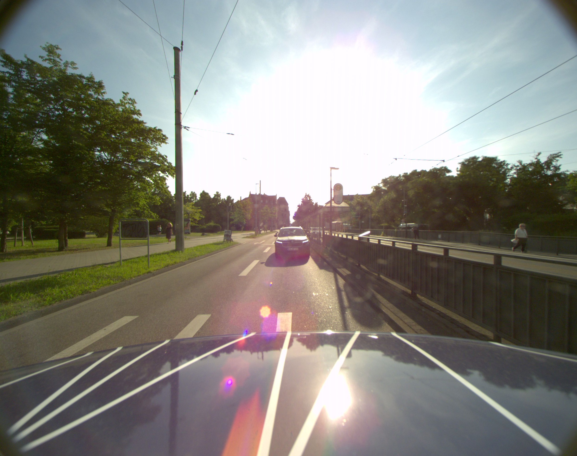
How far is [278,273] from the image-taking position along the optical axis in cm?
721

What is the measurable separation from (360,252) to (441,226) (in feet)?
113

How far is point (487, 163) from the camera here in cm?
2606

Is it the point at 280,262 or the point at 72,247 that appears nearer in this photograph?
the point at 280,262

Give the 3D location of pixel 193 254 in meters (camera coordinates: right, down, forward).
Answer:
(-5.46, 1.39, 11.54)

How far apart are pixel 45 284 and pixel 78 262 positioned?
3906 millimetres

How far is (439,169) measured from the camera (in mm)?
31502

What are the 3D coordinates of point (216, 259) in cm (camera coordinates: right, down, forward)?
(-395, 156, 1087)

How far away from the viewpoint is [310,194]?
29.5 meters

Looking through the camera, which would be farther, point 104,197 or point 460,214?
point 460,214

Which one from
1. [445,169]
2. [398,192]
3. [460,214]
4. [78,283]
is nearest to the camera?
[78,283]

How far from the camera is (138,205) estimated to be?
13.5 metres

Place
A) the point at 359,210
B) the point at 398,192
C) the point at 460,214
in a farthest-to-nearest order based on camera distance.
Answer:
1. the point at 359,210
2. the point at 398,192
3. the point at 460,214

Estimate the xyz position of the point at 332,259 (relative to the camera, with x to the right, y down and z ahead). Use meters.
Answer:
(1.90, 1.31, 8.94)

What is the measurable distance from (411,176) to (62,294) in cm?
5248

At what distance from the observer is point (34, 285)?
5356 millimetres

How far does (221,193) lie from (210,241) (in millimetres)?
52335

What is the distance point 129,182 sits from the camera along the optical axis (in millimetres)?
15083

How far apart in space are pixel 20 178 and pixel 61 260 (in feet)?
13.2

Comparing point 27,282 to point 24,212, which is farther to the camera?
point 24,212

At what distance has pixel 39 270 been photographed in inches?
276

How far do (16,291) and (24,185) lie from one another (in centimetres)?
912

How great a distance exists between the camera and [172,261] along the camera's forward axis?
359 inches
